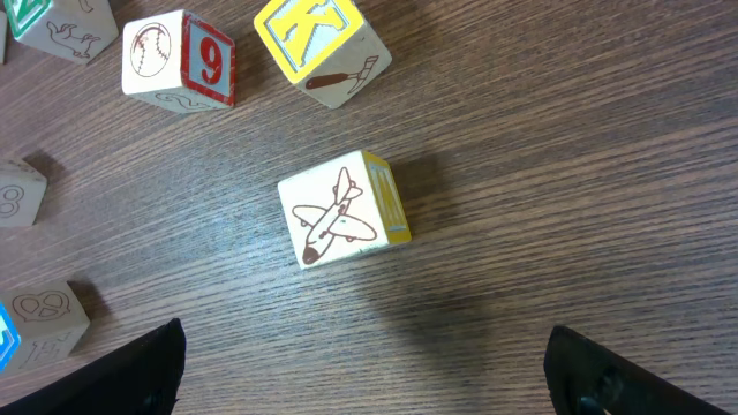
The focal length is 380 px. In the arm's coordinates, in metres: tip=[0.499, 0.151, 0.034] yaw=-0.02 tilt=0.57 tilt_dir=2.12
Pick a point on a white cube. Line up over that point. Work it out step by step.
White cube: at (21, 180)
Spot straight below the gripper: (404, 307)
Gap right in the picture ~ -0.205 m
Gap up in the picture ~ 0.052 m
Picture right, in the arm's axes = (cos(yaw), sin(yaw)) = (cos(-0.02), sin(-0.02)) = (1.000, -0.020)
Picture up, in the arm's axes = (-sin(yaw), cos(yaw)) = (0.020, 1.000)
Move = gap right * picture right + gap up * picture up = -0.205 * (1.000, -0.020) + 0.052 * (0.020, 1.000) = (-0.204, 0.056) m
New position = tip + move = (0.499, 0.151) + (-0.204, 0.056) = (0.295, 0.207) m
Distance to move = sqrt((-0.204)**2 + 0.056**2) = 0.212 m
Lined up to begin with (within 0.02 m)? 0.212 >= 0.02, so no
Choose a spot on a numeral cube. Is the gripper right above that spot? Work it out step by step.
Numeral cube: at (178, 51)
Spot straight below the gripper: (404, 307)
Gap right in the picture ~ -0.079 m
Gap up in the picture ~ 0.093 m
Picture right, in the arm's axes = (cos(yaw), sin(yaw)) = (cos(-0.02), sin(-0.02)) = (1.000, -0.020)
Picture up, in the arm's axes = (-sin(yaw), cos(yaw)) = (0.020, 1.000)
Move = gap right * picture right + gap up * picture up = -0.079 * (1.000, -0.020) + 0.093 * (0.020, 1.000) = (-0.077, 0.095) m
New position = tip + move = (0.499, 0.151) + (-0.077, 0.095) = (0.422, 0.246) m
Distance to move = sqrt((-0.077)**2 + 0.095**2) = 0.122 m
Lined up (within 0.02 m)? 0.122 >= 0.02, so no
